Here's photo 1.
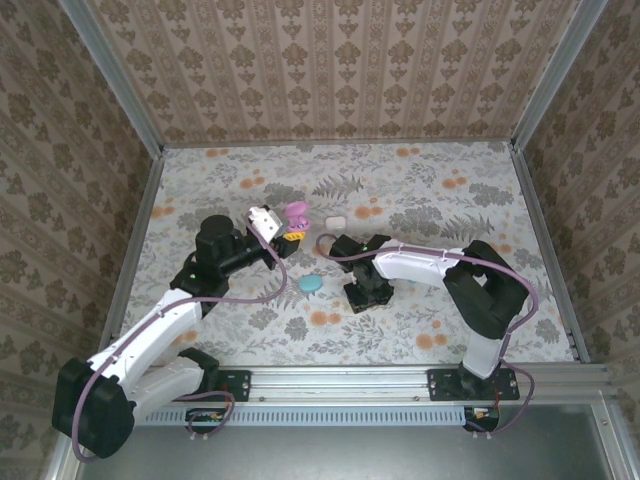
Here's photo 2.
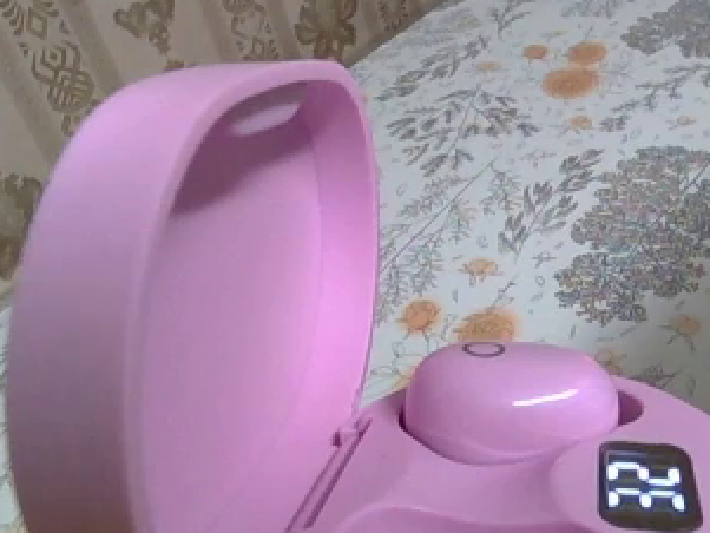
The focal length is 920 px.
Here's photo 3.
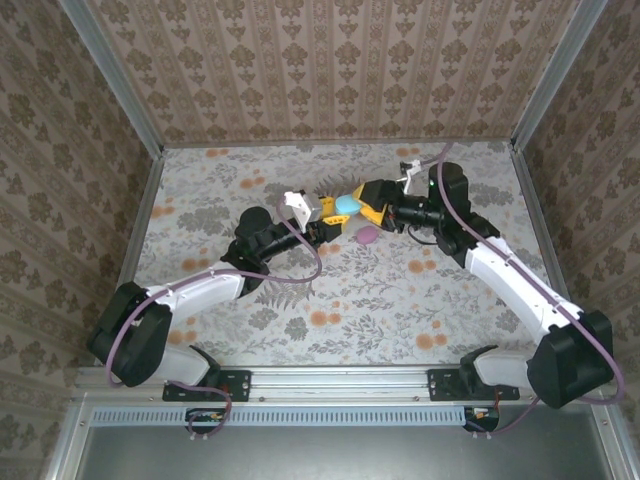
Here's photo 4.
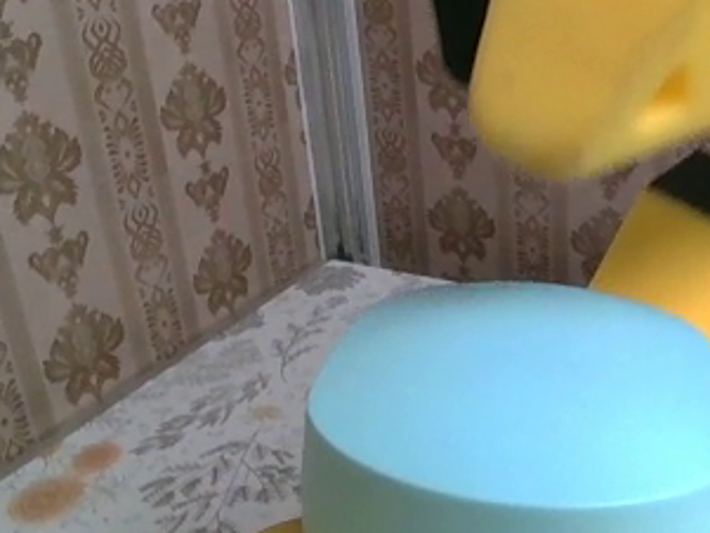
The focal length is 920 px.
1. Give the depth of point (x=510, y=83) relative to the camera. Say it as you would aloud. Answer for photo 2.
Sixty-four centimetres.
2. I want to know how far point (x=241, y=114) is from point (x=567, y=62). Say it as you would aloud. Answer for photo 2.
Sixty centimetres.
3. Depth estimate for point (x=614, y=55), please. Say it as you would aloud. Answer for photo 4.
Eight centimetres.
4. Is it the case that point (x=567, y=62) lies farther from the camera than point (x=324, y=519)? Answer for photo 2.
Yes.
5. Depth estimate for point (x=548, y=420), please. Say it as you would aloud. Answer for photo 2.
Eight centimetres.
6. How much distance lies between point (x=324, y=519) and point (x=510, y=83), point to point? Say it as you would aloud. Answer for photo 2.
Fifty-nine centimetres.
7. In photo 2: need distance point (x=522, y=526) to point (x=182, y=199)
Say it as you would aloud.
Four centimetres.
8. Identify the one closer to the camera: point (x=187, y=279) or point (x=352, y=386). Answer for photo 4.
Point (x=352, y=386).
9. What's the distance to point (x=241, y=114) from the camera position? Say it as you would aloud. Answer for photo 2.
Seven centimetres.
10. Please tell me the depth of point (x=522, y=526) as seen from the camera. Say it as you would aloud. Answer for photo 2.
Seven centimetres.
